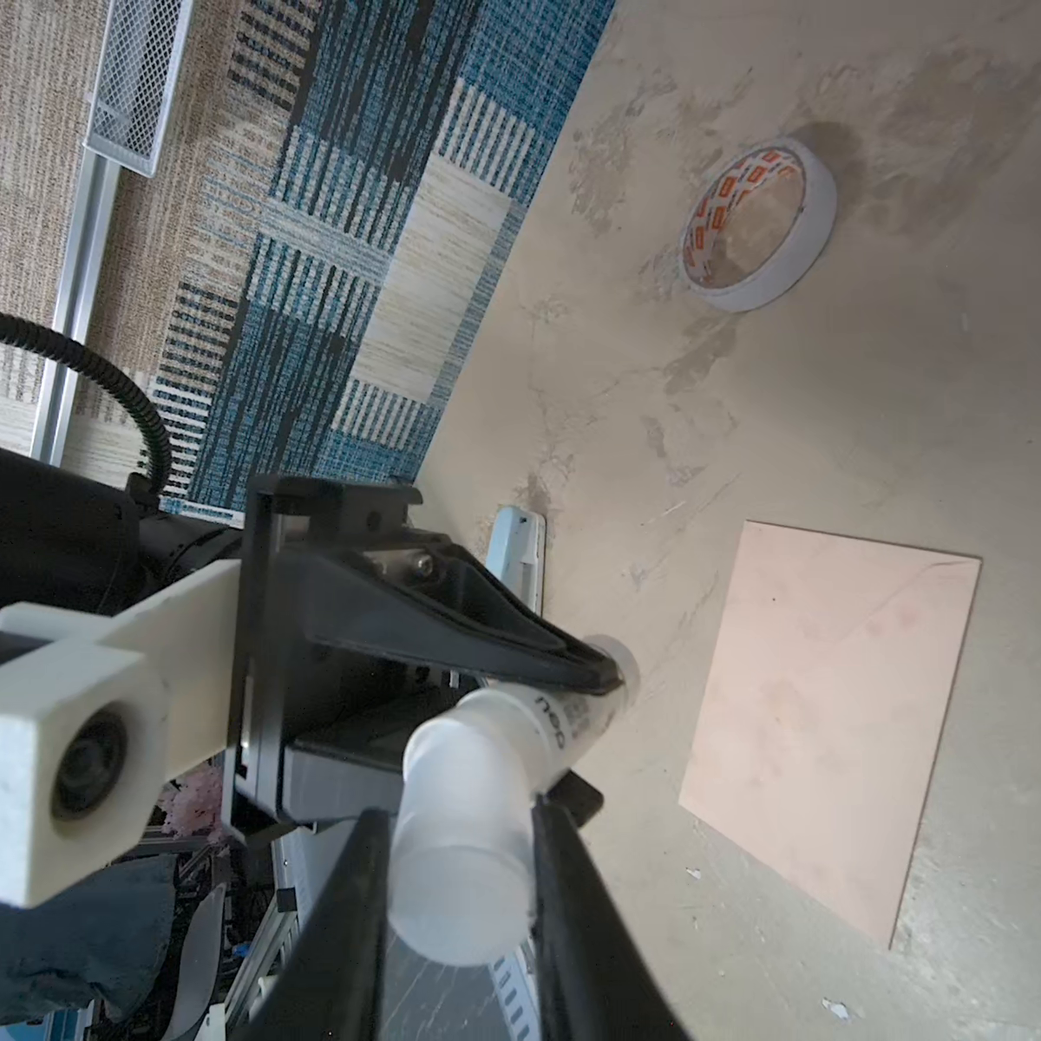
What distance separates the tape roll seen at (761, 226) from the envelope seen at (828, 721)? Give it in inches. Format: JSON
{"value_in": 11.0}

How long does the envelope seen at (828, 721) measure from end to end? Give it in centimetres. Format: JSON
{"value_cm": 16.2}

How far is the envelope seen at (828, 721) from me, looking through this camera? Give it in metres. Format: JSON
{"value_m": 0.286}

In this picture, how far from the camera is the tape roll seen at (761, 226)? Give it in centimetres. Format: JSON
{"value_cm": 37.3}

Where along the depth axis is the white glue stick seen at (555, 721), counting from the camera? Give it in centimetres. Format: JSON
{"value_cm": 13.0}

